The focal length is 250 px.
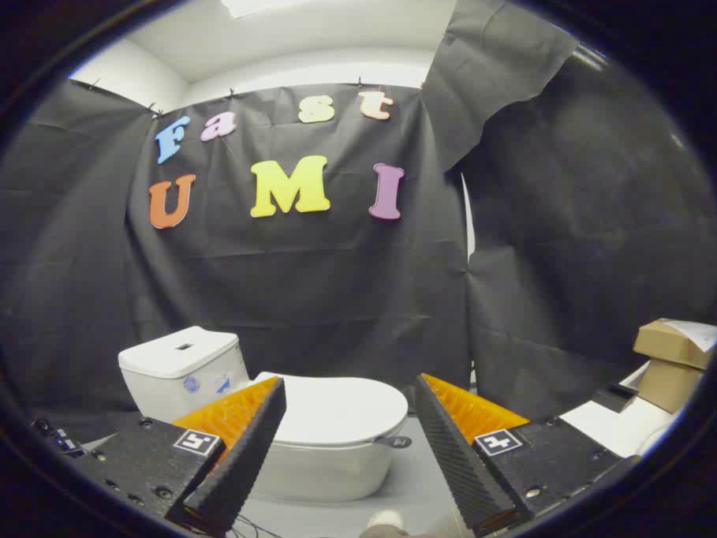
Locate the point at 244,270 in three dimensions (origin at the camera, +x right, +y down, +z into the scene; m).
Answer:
(-0.575, 0.007, 1.192)

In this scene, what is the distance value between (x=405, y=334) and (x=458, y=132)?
1.07 meters

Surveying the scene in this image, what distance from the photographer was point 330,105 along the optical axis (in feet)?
3.71

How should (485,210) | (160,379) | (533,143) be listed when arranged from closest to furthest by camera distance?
1. (160,379)
2. (533,143)
3. (485,210)

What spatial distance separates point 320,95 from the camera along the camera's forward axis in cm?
113.2

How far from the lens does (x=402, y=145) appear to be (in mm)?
1134

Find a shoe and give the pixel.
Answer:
(387, 520)

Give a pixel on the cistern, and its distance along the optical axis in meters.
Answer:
(182,368), 0.408 meters

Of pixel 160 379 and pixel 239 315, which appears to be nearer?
pixel 160 379

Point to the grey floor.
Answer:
(414, 484)

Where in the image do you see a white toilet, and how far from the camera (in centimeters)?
(331, 456), 36.4 centimeters

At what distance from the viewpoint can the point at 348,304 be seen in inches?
47.83

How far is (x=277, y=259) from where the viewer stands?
1.19m

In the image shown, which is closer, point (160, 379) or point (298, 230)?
point (160, 379)

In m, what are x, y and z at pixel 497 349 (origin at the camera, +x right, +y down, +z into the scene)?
(0.502, 0.327, 0.771)

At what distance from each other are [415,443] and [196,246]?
1.48 m

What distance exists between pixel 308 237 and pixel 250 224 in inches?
12.30

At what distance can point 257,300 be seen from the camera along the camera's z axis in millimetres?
1196

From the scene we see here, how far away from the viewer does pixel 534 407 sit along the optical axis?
508 millimetres

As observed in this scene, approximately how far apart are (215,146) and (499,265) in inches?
62.09

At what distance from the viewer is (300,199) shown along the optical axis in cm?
116.0
